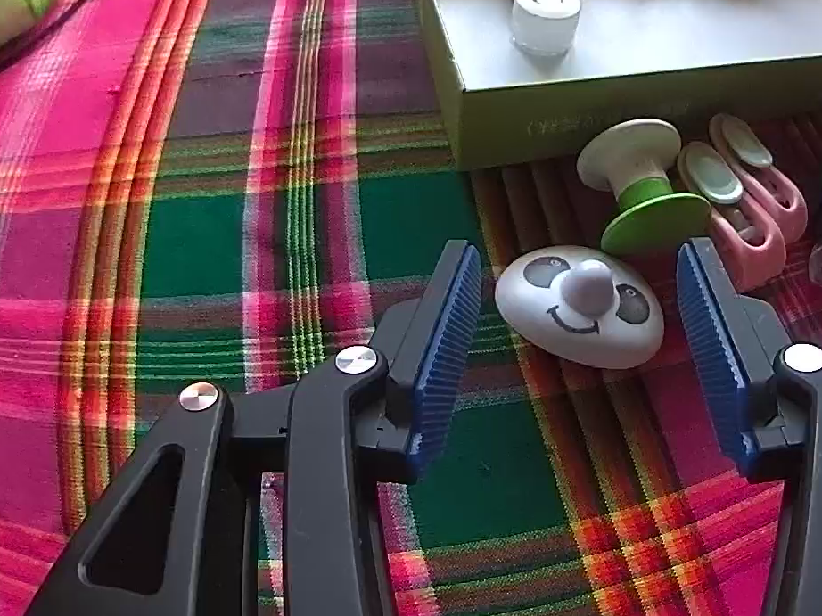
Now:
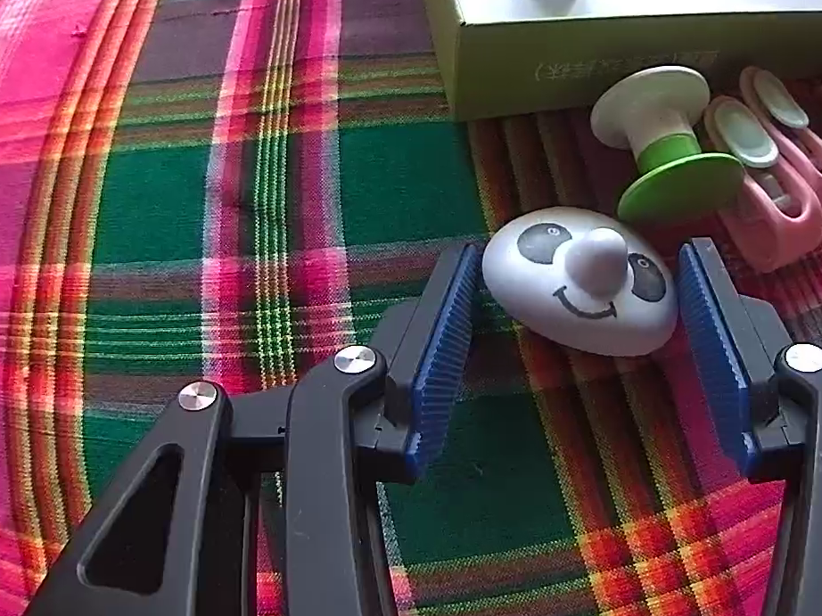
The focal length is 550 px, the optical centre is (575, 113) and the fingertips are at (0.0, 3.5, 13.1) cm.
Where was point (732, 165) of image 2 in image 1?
[700, 203]
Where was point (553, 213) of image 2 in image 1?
[552, 249]
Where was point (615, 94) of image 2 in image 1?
[597, 144]
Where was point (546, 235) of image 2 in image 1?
[549, 266]
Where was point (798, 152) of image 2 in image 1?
[762, 189]
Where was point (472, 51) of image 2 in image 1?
[472, 112]
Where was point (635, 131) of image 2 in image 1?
[615, 176]
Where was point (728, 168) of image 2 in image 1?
[697, 205]
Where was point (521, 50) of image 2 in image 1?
[515, 109]
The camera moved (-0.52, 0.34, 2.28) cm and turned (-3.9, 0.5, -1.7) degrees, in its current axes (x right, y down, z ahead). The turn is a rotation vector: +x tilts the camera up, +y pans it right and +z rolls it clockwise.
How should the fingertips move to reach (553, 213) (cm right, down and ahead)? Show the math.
Same point in image 1: (552, 249)
Lens distortion: small
Corrected for the turn = (552, 249) rotated by (3.9, -0.5, 1.7) degrees = (544, 209)
Parallax in x = 544 − 553 = -9 px, too small to triangulate
Estimated depth ≈ 12.4 cm
Right of the camera = (x − centre x) × depth ÷ focal length = (553 − 575) × 12.4 ÷ 550 = -0.5 cm
Down from the camera = (y − centre y) × depth ÷ focal length = (213 − 113) × 12.4 ÷ 550 = 2.3 cm
From the fingertips = (right, down, depth) − fingertips = (-0.5, 2.3, 12.4) − (0.0, 3.5, 13.1) = (-0.5, -1.2, -0.7) cm
Between the fingers? maybe
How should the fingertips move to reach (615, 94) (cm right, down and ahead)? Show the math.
Same point in image 1: (597, 144)
Lens distortion: small
Corrected for the turn = (597, 144) rotated by (3.9, -0.5, 1.7) degrees = (592, 107)
Parallax in x = 592 − 615 = -23 px
Pixels from centre = 592 − 575 = 17 px
Depth = (focal length × move right − pixels from centre × move ahead) ÷ parallax = (550 × (-0.52) − 17 × 2.28) ÷ (-23) = (-286 − 38.76) ÷ (-23) = -324.76 ÷ (-23) = 14.1 cm
Right of the camera = (x − centre x) × depth ÷ focal length = (615 − 575) × 14.1 ÷ 550 = 1.0 cm
Down from the camera = (y − centre y) × depth ÷ focal length = (94 − 113) × 14.1 ÷ 550 = -0.5 cm
From the fingertips = (right, down, depth) − fingertips = (1.0, -0.5, 14.1) − (0.0, 3.5, 13.1) = (1.0, -4.0, 1.0) cm
Between the fingers? no
